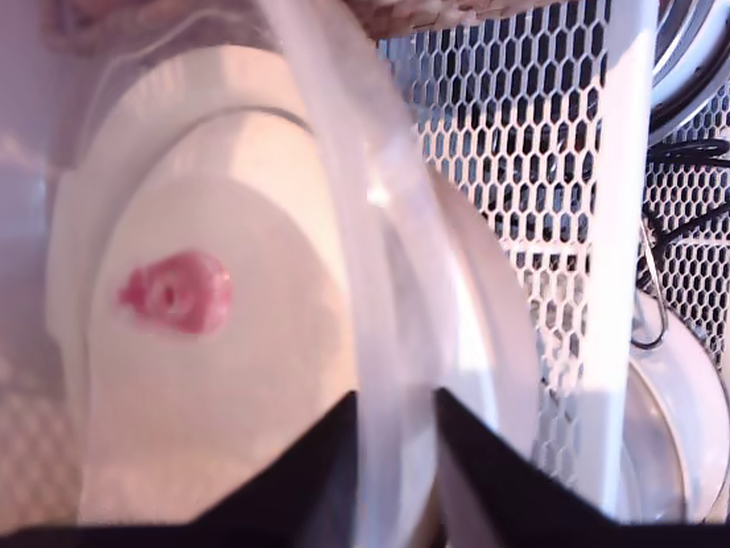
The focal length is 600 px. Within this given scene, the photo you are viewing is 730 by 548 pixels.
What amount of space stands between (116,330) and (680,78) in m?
0.400

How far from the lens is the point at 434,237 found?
15.6 centimetres

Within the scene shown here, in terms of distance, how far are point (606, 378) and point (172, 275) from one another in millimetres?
188

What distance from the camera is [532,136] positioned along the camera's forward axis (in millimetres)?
269

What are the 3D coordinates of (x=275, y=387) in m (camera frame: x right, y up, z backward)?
(-0.033, -0.042, -0.220)

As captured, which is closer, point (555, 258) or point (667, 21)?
point (555, 258)

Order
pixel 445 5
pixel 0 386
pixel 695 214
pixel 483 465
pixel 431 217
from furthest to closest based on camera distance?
pixel 695 214
pixel 0 386
pixel 445 5
pixel 431 217
pixel 483 465

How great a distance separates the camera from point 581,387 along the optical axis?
25.9 cm

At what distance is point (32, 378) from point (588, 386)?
0.983ft

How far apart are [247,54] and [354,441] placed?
154 millimetres

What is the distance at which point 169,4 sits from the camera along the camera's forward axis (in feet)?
0.850

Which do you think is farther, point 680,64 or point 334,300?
point 680,64

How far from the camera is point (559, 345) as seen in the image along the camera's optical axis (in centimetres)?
26.7

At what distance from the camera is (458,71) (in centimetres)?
29.1

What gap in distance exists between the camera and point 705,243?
50.1 centimetres

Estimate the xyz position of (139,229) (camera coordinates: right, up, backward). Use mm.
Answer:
(-101, 20, -271)

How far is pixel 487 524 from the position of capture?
90 millimetres

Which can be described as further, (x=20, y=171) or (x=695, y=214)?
(x=695, y=214)

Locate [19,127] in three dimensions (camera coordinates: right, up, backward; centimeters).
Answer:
(-20.2, 8.6, -35.9)

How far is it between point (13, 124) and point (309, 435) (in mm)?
337

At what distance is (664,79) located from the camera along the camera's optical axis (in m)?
0.410

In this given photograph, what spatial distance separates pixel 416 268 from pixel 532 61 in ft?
0.504

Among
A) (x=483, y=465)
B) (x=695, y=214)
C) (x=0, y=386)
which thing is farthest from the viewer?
(x=695, y=214)
